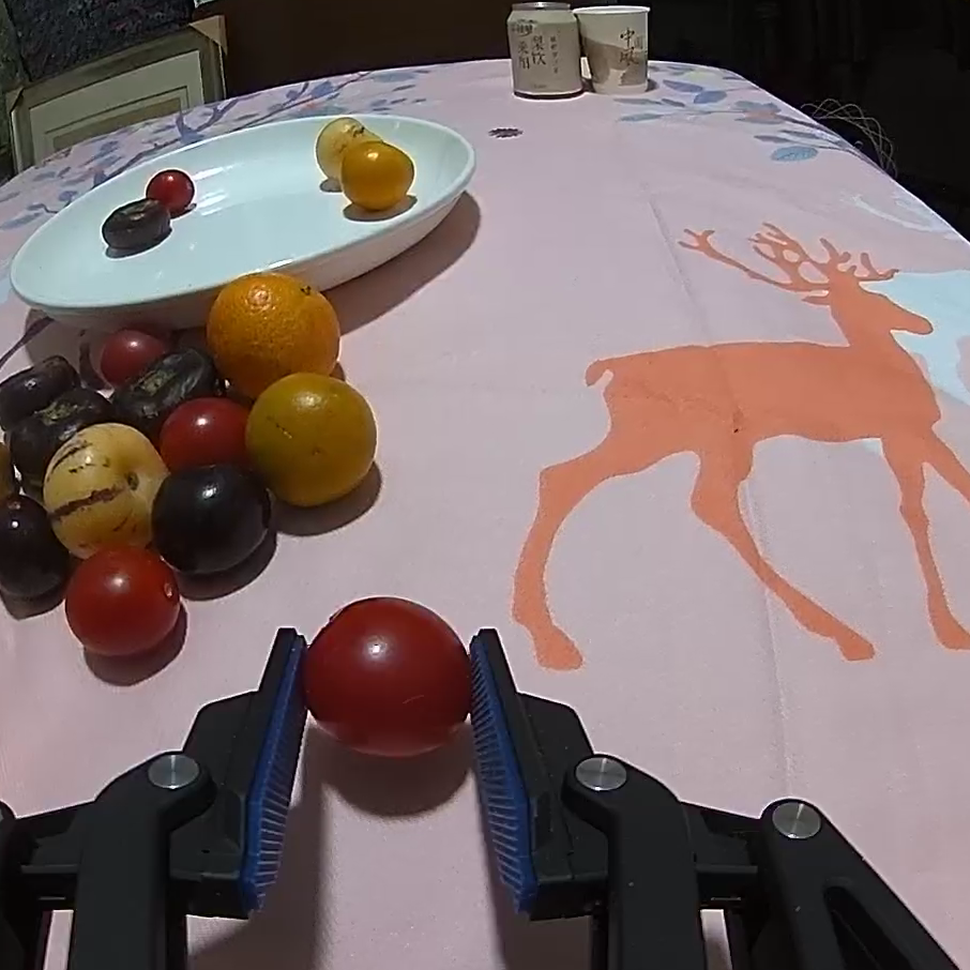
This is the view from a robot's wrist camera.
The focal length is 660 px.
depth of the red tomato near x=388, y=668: 4.4 in
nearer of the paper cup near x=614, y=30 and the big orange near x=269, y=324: the big orange
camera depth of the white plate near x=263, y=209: 14.4 in
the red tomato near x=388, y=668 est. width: 1.2 in
